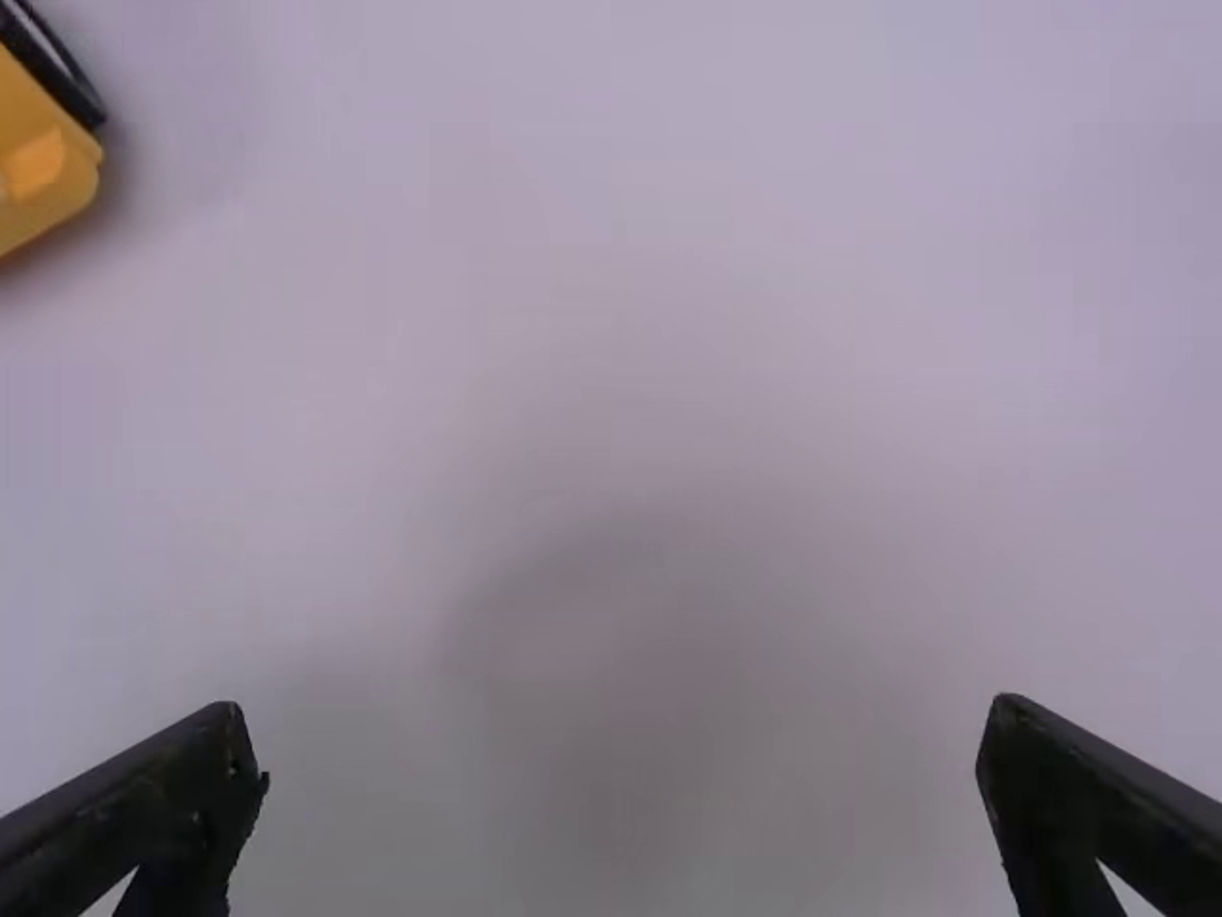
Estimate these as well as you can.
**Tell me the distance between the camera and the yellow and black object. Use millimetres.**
104mm.

